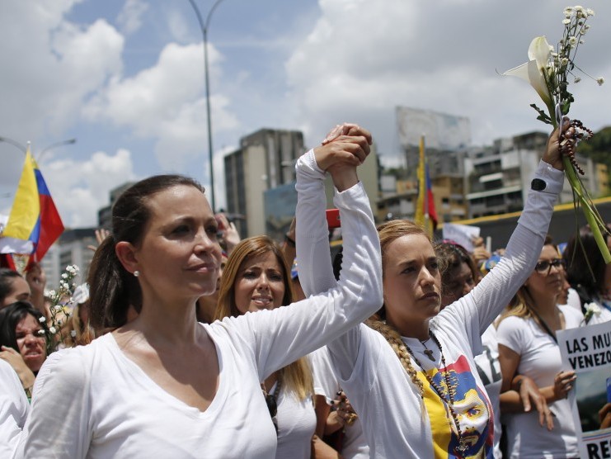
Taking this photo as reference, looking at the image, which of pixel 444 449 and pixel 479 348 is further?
pixel 479 348

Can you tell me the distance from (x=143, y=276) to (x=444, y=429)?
1273mm

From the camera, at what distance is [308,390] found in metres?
3.35

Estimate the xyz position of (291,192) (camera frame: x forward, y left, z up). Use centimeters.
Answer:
(7597, 165, 431)

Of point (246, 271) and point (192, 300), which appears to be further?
point (246, 271)

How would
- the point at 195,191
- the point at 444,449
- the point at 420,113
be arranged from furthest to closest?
the point at 420,113 → the point at 444,449 → the point at 195,191

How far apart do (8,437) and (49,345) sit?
90cm

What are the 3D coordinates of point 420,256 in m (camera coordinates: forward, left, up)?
(2.74, -0.49, -0.11)

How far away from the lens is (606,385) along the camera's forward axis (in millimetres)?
4044

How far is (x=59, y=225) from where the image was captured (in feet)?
26.3

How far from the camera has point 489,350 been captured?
4.21 m

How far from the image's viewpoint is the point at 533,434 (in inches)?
161

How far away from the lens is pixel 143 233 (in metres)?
1.97

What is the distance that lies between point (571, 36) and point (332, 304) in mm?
1513

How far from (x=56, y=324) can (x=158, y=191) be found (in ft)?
6.65

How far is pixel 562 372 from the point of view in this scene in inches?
155

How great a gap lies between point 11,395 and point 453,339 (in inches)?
78.7

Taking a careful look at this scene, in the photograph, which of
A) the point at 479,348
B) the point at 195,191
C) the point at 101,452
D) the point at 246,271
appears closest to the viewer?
the point at 101,452

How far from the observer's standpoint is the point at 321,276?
7.28 ft

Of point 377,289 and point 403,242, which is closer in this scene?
point 377,289

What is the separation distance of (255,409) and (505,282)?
1495 mm

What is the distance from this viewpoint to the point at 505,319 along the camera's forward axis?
4299mm

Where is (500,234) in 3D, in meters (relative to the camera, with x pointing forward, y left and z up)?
(14.63, -4.43, -0.10)
